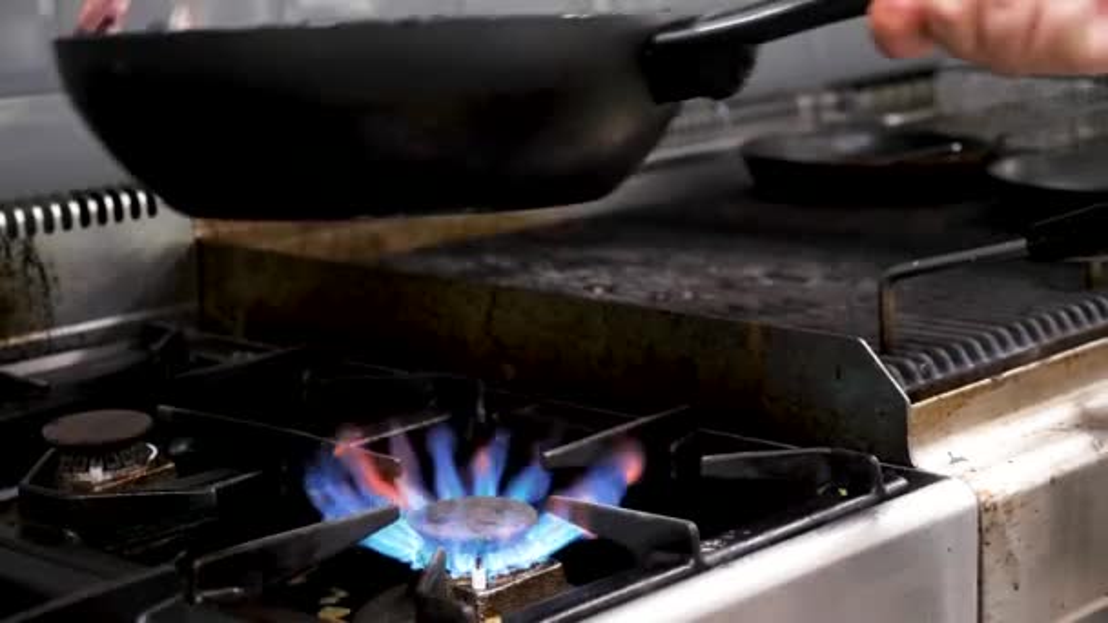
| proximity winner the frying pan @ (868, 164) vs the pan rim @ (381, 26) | the pan rim |
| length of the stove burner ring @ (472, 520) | 0.08 m |
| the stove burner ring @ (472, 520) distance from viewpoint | 1.60 m |
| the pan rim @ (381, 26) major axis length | 0.35 m |
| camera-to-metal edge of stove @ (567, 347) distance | 1.90 m |
